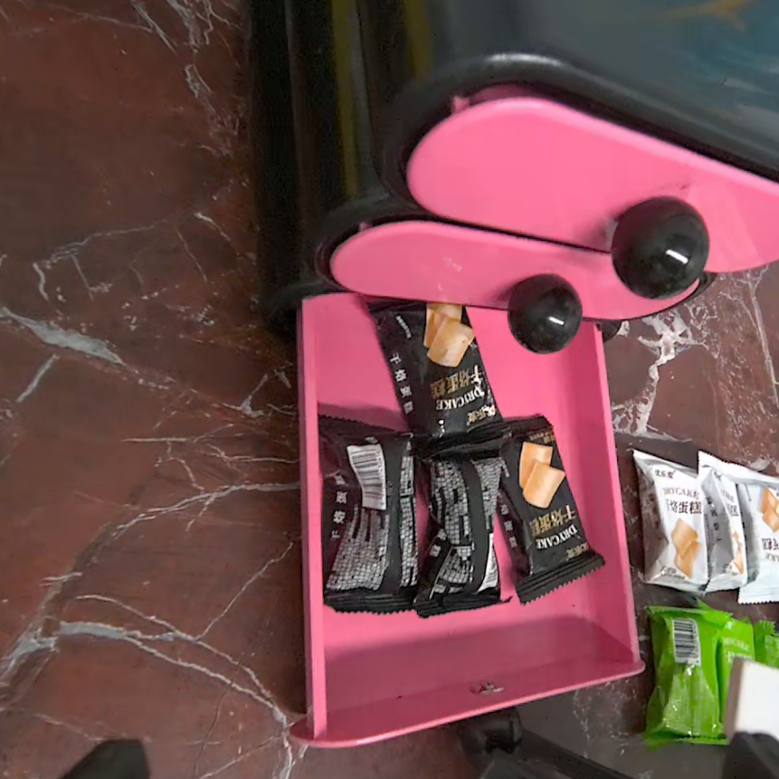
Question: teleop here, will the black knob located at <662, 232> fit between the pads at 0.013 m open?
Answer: No.

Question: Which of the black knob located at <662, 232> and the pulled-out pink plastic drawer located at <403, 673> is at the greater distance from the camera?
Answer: pulled-out pink plastic drawer

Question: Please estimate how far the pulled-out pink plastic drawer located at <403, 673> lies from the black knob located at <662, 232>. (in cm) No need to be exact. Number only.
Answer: 20

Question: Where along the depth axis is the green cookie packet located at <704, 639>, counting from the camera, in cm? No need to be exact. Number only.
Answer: 35

